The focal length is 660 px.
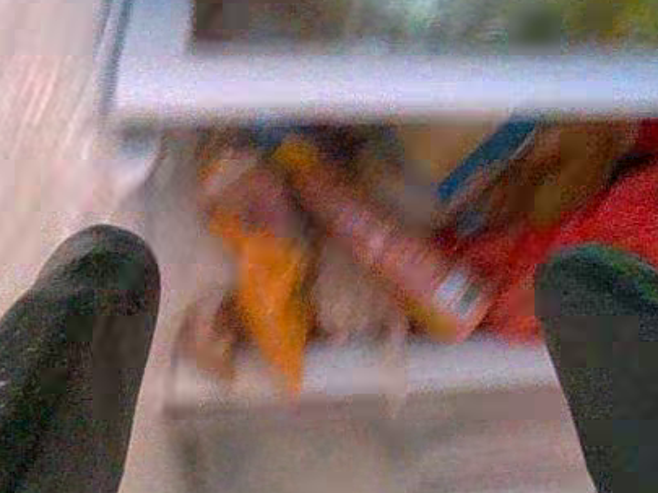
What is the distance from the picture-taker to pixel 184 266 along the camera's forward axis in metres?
0.346

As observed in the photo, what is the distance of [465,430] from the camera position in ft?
1.701

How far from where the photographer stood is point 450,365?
0.414m

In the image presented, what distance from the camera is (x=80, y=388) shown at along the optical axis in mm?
69

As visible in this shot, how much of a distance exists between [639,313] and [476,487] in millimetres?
563

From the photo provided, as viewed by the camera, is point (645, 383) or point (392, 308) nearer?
point (645, 383)

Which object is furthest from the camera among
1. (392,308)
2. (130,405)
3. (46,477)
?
(392,308)

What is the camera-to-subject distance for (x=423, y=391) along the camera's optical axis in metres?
0.421

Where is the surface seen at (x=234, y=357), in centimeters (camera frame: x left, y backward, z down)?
(5.6, -39.3, 6.5)

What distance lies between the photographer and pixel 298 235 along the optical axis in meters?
0.403

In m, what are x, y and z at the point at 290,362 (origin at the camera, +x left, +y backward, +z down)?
(0.023, -0.395, 0.068)

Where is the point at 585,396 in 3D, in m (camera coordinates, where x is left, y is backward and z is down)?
(-0.036, -0.093, 0.021)

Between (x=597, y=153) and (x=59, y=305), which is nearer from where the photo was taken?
(x=59, y=305)

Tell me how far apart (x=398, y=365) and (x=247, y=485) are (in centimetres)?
19.1

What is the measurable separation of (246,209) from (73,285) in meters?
0.321

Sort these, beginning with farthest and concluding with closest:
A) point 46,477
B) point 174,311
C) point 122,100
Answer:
1. point 174,311
2. point 122,100
3. point 46,477

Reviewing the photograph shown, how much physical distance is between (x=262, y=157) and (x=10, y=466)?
37.9 cm

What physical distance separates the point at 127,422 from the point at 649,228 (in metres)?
0.393

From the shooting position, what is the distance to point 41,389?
63 millimetres

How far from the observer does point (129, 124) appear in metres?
0.245

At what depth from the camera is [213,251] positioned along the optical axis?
355mm

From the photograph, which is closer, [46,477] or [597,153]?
[46,477]

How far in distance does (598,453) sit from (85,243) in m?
0.075
